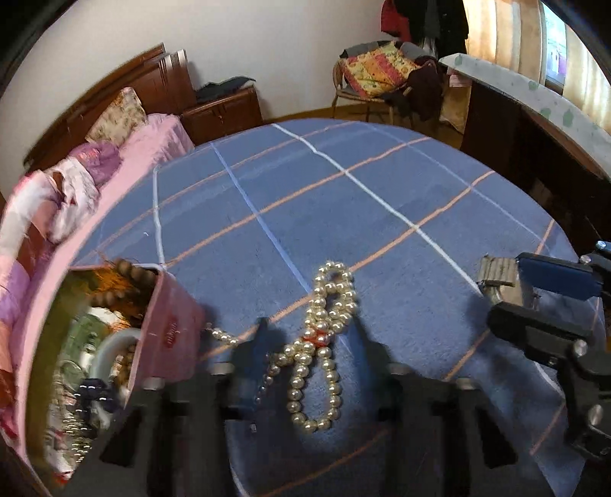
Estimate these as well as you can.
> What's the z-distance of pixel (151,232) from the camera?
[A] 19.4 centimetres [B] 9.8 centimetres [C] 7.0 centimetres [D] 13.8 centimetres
A
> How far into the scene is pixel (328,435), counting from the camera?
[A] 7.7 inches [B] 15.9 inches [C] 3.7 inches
C
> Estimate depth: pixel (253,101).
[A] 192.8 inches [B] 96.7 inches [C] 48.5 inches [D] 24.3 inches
C
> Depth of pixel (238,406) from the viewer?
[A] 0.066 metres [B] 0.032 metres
A
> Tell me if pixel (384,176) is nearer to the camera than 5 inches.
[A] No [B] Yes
A
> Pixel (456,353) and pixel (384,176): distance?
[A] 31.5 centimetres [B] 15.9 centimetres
B
